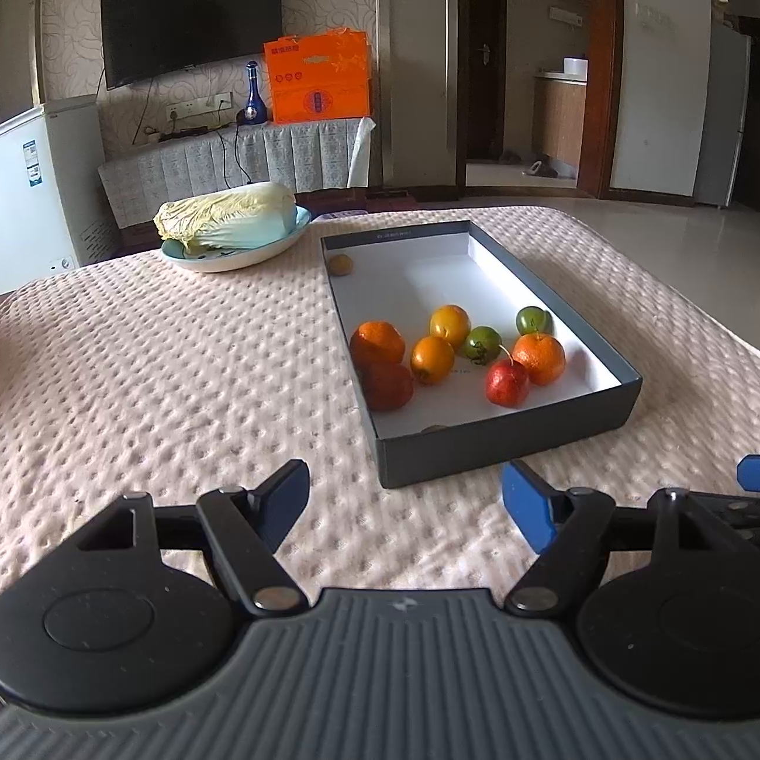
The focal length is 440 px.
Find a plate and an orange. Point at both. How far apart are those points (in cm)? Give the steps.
Plate: at (227, 259), depth ≈ 45.1 cm
Orange: at (539, 352), depth ≈ 29.4 cm
Difference in the image plane ≈ 31.3 cm
Depth difference = 45.1 - 29.4 = 15.7 cm
Total distance = sqrt(difference in the image plane^2 + depth difference^2) = sqrt(31.3^2 + 15.7^2) = 35.0 cm
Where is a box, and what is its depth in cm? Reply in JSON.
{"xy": [318, 78], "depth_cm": 142.1}
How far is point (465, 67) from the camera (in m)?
1.821
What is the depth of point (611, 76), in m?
1.902
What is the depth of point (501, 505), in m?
0.228
